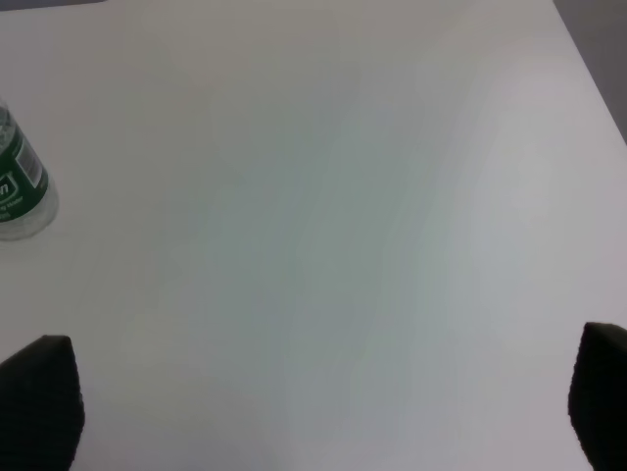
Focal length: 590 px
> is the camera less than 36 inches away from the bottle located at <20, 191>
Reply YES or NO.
YES
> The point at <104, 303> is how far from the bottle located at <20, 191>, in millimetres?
Close to 91 millimetres.
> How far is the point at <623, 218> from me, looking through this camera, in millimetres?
439 millimetres from the camera.
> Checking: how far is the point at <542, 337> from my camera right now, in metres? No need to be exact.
0.38 metres, roughly.
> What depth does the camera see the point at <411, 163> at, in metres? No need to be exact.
Its depth is about 0.47 metres.
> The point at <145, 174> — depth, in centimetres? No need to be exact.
About 47 centimetres from the camera.
